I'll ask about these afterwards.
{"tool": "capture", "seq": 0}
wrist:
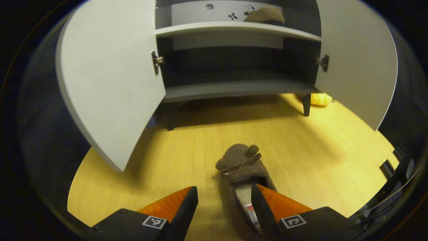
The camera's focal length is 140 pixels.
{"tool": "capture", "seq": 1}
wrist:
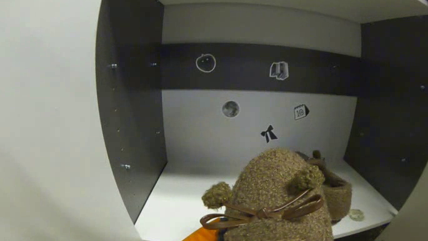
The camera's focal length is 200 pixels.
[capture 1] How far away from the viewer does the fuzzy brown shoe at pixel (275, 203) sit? Close to 12.1 centimeters.
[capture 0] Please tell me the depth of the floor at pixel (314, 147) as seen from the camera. 29.2 centimeters from the camera.
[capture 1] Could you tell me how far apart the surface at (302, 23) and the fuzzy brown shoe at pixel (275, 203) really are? Close to 44.0 centimeters.
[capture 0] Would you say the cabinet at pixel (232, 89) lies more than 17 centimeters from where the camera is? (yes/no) yes
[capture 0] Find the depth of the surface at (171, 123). Its depth is about 41.6 centimeters.
